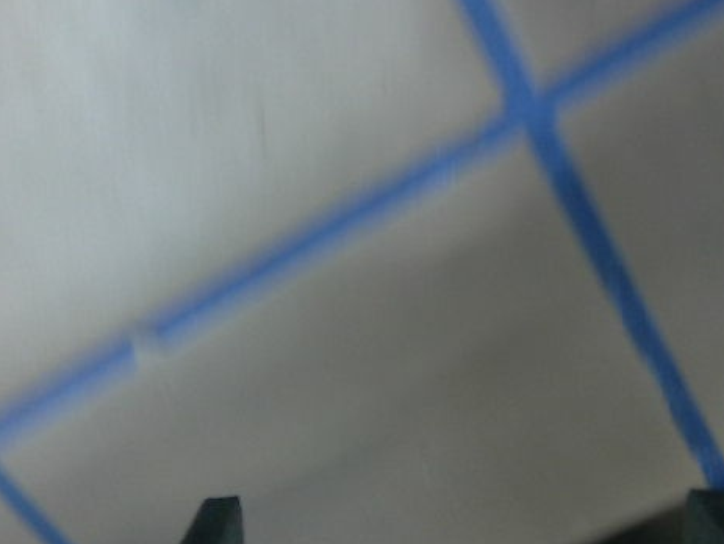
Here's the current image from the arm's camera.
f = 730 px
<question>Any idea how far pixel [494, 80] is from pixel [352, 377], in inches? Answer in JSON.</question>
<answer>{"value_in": 4.6}</answer>
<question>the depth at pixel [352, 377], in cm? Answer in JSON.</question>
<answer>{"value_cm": 26.7}</answer>
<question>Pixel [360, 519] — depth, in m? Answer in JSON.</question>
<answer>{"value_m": 0.291}</answer>
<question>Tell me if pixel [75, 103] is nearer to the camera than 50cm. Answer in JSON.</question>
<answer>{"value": true}</answer>
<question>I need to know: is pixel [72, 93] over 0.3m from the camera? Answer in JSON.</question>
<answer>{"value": false}</answer>
